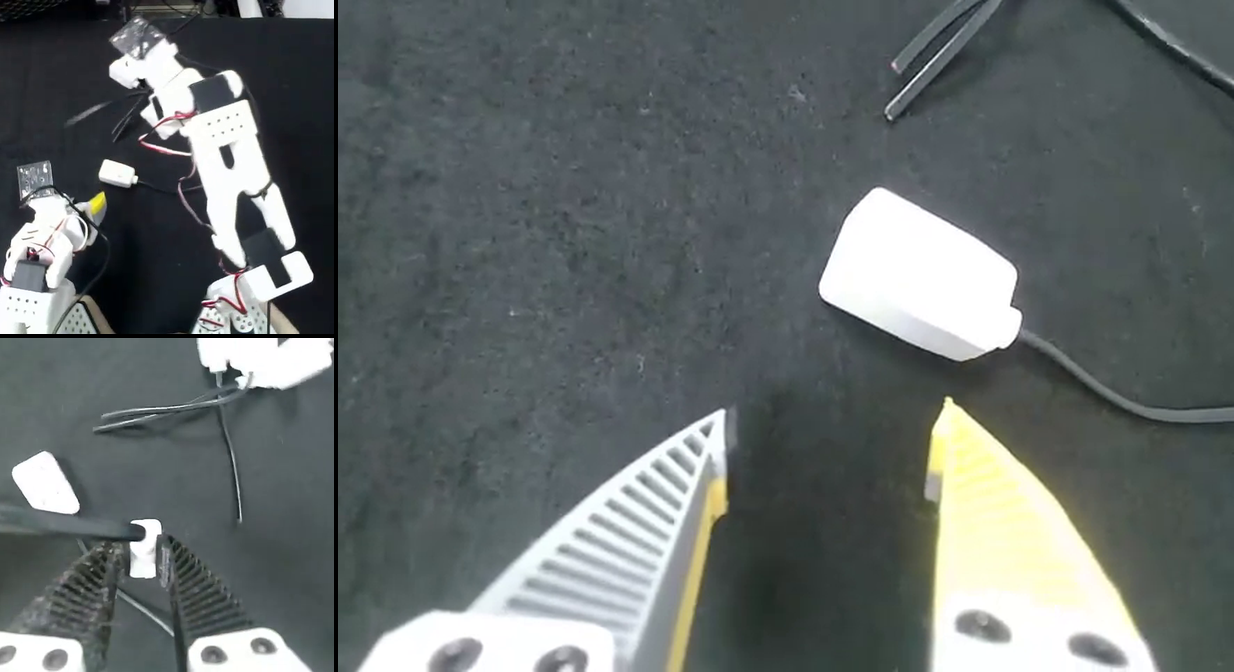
What's the distance to pixel 1171,472 from the camera position? (Unit: centimetres)
Pixel 1171,472 lies at roughly 19.1 cm from the camera.
depth of pixel 425,394
(Unit: centimetres)
Pixel 425,394 sits 15.0 cm from the camera.
Can you estimate how far the larger white plug at pixel 919,273 is from pixel 858,380? (Unit: centimetres)
The distance of pixel 858,380 from the larger white plug at pixel 919,273 is about 3.4 cm.
